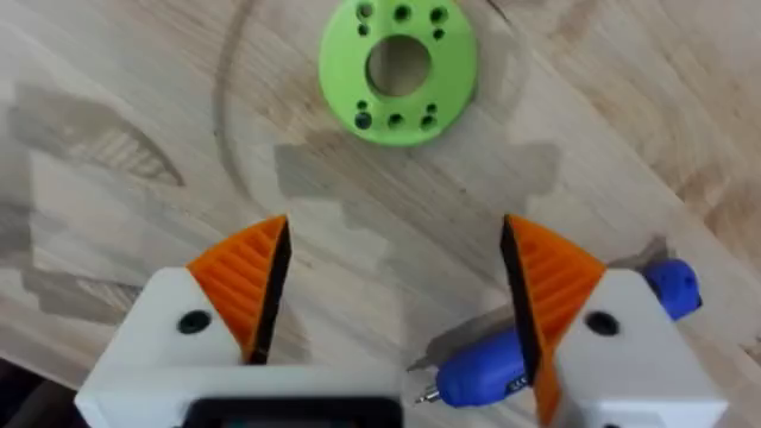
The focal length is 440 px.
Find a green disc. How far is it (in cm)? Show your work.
Pixel: (395, 120)
Opposite edges: (320, 73), (476, 73)
Apparent span = 476 - 320 = 156 px
Real span ≈ 8.6 cm
Depth = focal length × real span / apparent span = 440 × 8.6 / 156 = 24.3 cm
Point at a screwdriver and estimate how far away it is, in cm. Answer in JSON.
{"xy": [482, 375], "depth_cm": 32.6}
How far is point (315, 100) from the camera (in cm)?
26.5
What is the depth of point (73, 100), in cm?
26.2
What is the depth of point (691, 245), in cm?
32.2
